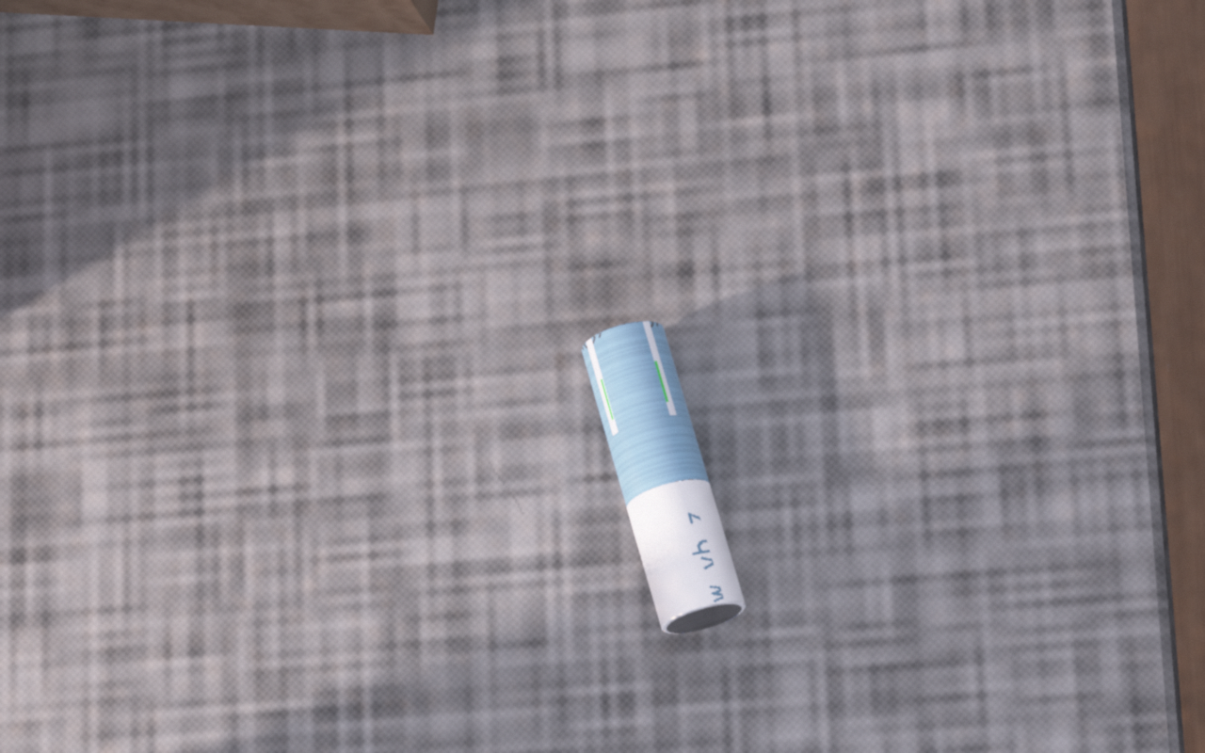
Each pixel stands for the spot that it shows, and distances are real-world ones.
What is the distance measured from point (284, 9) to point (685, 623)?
0.17m

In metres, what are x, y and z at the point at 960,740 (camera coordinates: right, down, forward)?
(0.074, 0.076, 0.824)

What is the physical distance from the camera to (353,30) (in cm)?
89.5

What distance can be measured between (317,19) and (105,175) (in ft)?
0.20

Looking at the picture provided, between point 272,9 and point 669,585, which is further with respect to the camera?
point 272,9

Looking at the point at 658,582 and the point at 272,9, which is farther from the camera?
the point at 272,9

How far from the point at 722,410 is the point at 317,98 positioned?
0.395 ft

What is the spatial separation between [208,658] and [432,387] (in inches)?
3.01

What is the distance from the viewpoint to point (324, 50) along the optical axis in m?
0.90

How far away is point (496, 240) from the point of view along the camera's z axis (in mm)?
875

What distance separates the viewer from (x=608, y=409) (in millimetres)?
842

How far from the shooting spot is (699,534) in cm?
82.9

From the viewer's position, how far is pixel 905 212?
0.86 m

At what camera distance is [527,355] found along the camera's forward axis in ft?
2.84

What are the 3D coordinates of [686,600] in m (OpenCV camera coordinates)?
(0.018, 0.046, 0.825)

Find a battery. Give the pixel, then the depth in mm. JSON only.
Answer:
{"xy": [663, 477], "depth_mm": 833}

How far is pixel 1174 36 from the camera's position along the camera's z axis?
1.59 metres
